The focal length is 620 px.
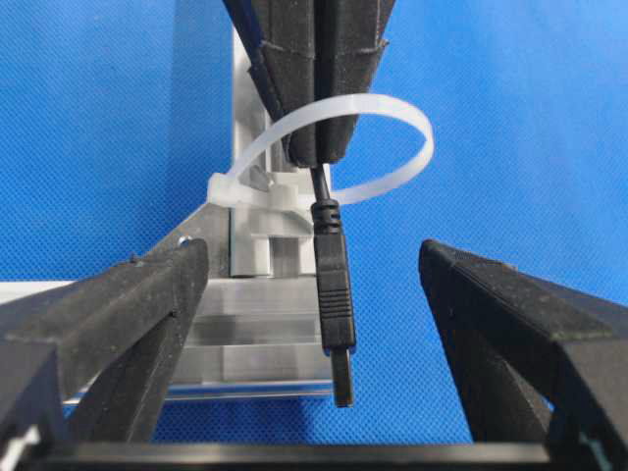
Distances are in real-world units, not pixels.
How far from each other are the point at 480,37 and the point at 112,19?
142 millimetres

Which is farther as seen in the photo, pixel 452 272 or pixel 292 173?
pixel 292 173

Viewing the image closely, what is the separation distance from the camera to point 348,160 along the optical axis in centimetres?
21.9

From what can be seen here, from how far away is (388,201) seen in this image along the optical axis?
21.4 centimetres

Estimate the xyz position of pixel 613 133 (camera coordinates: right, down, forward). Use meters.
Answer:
(0.118, -0.037, 0.235)

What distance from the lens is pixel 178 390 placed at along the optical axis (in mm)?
158

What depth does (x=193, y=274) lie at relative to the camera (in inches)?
5.85

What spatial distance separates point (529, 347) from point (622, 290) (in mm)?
139

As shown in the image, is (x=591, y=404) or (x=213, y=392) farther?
(x=213, y=392)

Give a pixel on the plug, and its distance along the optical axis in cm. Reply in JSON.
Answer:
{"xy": [334, 294], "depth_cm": 13.7}

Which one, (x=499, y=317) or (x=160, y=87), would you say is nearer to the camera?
(x=499, y=317)

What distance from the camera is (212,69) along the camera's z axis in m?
0.229

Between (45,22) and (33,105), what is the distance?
0.037 meters

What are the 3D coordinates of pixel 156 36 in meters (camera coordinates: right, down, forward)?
(-0.054, -0.072, 0.232)

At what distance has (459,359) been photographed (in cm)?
13.1

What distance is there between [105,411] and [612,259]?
17.5 cm

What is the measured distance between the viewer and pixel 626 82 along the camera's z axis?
246 mm

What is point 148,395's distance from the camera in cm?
12.2
